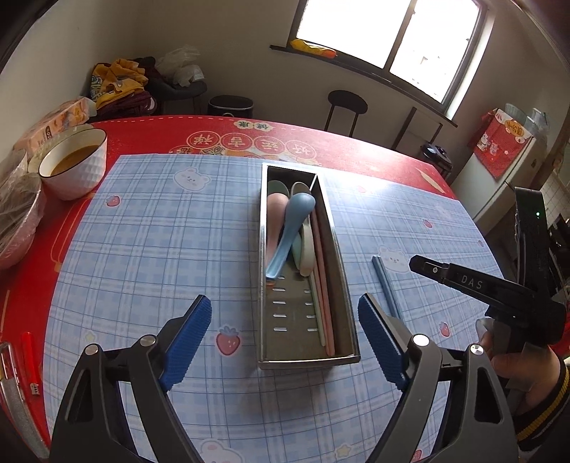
For this photo, is the spot at (335,380) or the blue spoon at pixel (290,232) closer to the camera? Tell me briefly.

The spot at (335,380) is the nearer one.

For this photo, is the pink spoon at pixel (276,207) or the stool at pixel (347,103) closer to the camera? Tell me briefly.

The pink spoon is the nearer one.

For this photo, is the spot at (315,126) or the spot at (455,333) closer to the camera? Tell me briefly.

The spot at (455,333) is the nearer one.

For this photo, is the spot at (243,240) or the spot at (431,94) closer to the camera? Tell me briefly.

The spot at (243,240) is the nearer one.

